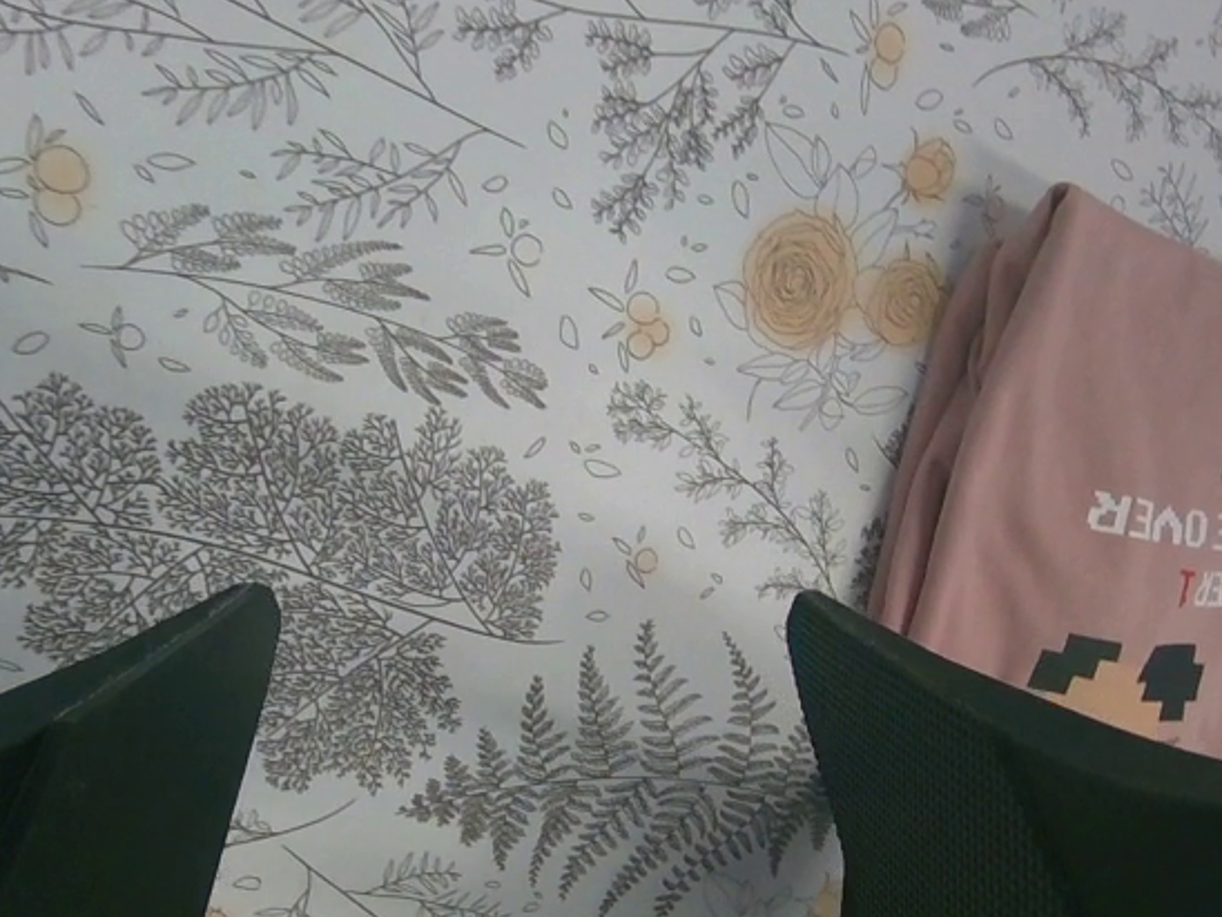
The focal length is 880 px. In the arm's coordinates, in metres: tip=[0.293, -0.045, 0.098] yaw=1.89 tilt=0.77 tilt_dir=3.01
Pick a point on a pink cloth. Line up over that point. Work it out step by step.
Pink cloth: at (1073, 547)
Where the gripper would land: (401, 508)
Offset right in the image ~ 0.208 m
Offset up in the image ~ -0.021 m
Image right, in the arm's axes = (cos(yaw), sin(yaw)) = (cos(1.89), sin(1.89)) = (-0.314, 0.949)
Image up, in the arm's axes = (-sin(yaw), cos(yaw)) = (-0.949, -0.314)
Move = offset right * image right + offset up * image up = 0.208 * (-0.314, 0.949) + (-0.021) * (-0.949, -0.314) = (-0.045, 0.204) m
Goal = tip + move = (0.293, -0.045) + (-0.045, 0.204) = (0.248, 0.159) m
Distance to move = sqrt((-0.045)**2 + 0.204**2) = 0.209 m
Already lined up (within 0.02 m)? 0.209 >= 0.02, so no
